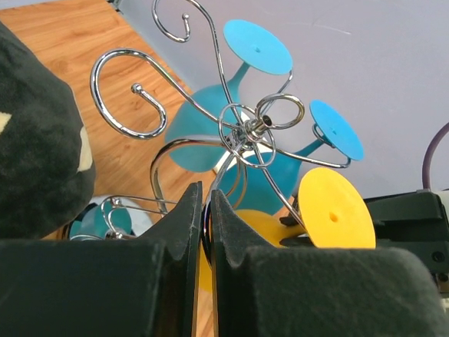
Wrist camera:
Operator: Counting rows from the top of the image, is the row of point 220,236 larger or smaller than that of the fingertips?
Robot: larger
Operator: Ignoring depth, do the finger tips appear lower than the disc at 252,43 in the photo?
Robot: yes
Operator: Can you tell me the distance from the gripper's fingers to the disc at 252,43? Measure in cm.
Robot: 19
